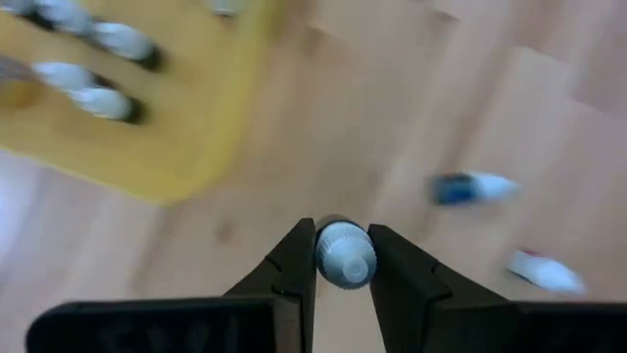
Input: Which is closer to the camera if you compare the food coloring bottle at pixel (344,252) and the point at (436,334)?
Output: Going with the point at (436,334).
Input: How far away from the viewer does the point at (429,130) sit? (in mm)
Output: The camera is 213 mm from the point at (429,130).
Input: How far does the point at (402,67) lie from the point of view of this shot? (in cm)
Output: Looks like 21.4 cm.
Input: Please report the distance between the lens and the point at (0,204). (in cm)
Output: Roughly 23.5 cm from the viewpoint.
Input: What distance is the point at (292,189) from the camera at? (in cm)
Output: Depth: 21.9 cm.
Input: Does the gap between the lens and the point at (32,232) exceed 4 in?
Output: yes
